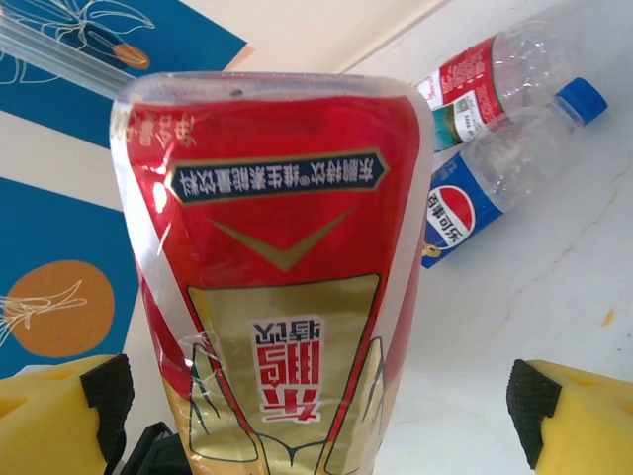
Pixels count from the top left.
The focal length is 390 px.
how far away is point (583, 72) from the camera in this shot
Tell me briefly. Somewhere near 295 mm.
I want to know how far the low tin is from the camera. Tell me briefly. I'd need a view that shows the low tin, and this one doesn't.
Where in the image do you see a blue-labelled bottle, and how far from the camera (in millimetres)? (450, 213), 304 mm
